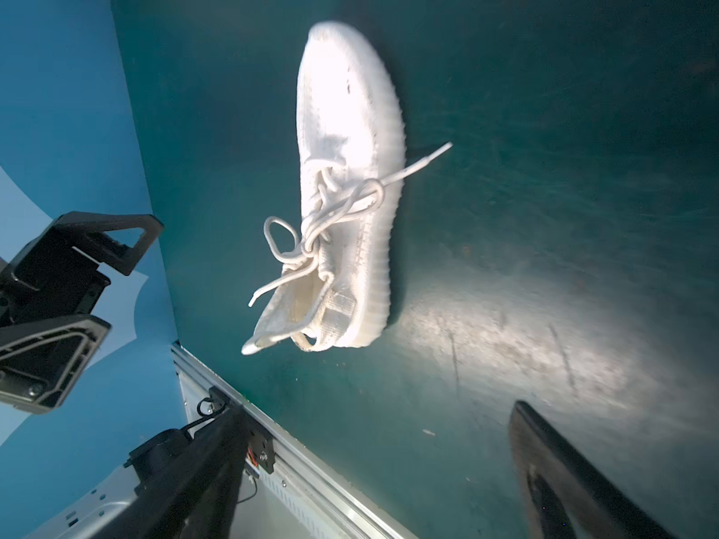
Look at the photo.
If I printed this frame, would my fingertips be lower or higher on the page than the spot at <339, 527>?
The fingertips are higher in the frame.
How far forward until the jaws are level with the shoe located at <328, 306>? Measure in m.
0.13 m along the approach axis.
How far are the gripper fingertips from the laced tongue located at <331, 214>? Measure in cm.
14 cm in a straight line.
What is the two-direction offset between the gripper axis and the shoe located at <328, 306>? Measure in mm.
It's 33 mm left and 56 mm down in the gripper's frame.
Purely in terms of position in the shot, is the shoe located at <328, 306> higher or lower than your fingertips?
The shoe located at <328, 306> is higher in the shot.
